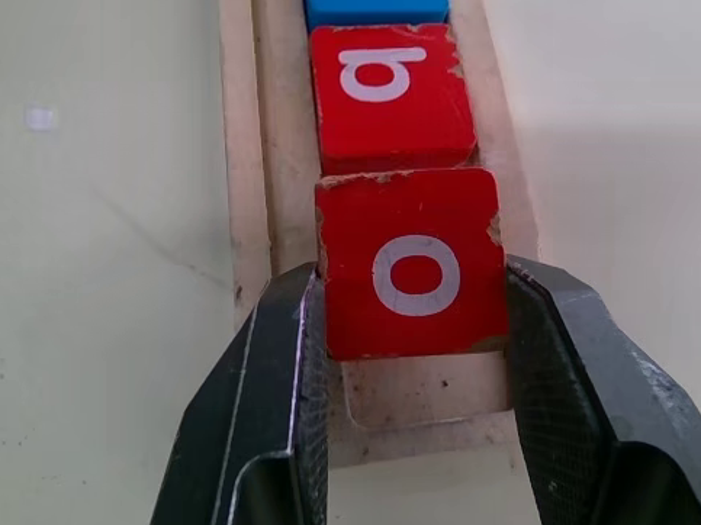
As seen in the photo, which lies farther from the camera: the surface at (247,64) or the surface at (343,189)?
A. the surface at (343,189)
B. the surface at (247,64)
B
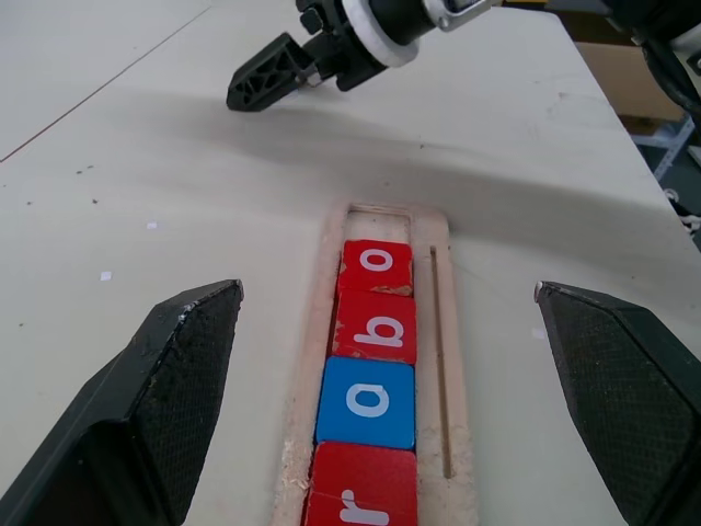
As seen in the photo, which lies farther from the camera: the surface at (19,321) or the surface at (440,462)?
A. the surface at (440,462)
B. the surface at (19,321)
B
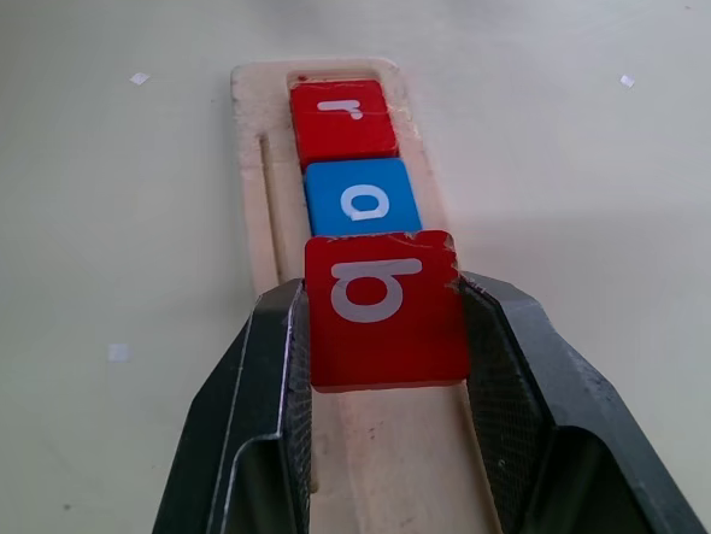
As seen in the photo, which lies farther from the camera: the surface at (370,100) or the surface at (341,374)?
A. the surface at (370,100)
B. the surface at (341,374)
A
